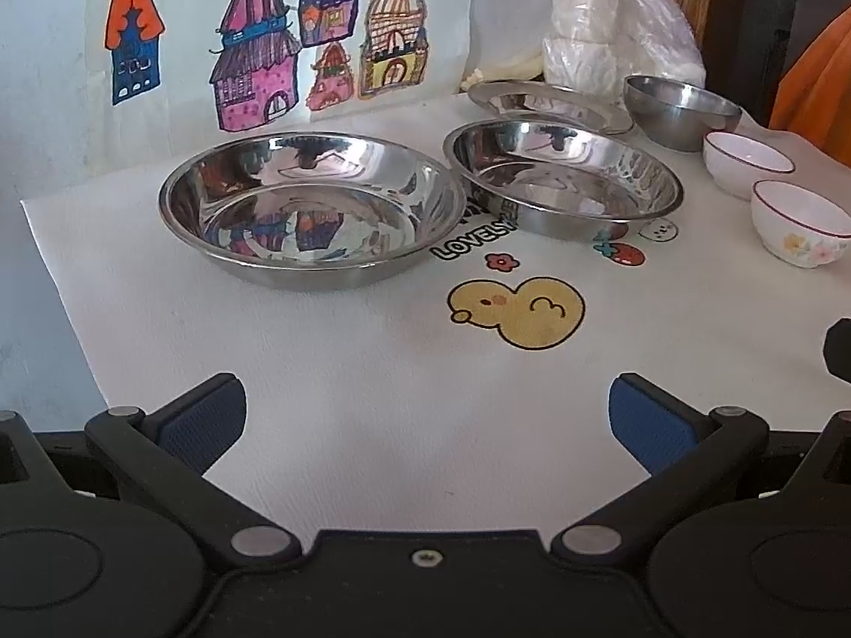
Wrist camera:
Q: if the fingers only open to 0.09 meters, is the small round steel bowl located at x=305, y=211 too wide for them?
Options: Yes | No
A: Yes
Q: In terms of the image's left and right, which way does the cloth located at x=389, y=415 go to reach the plastic bag located at x=615, y=24?
Options: right | left
A: right
Q: Toward the small round steel bowl located at x=305, y=211, does the plastic bag located at x=615, y=24 need to move up or down in the image?
Options: up | down
A: down
Q: In relation to the small round steel bowl located at x=305, y=211, is the plastic bag located at x=615, y=24 right or left in the image?
Options: right | left
A: right
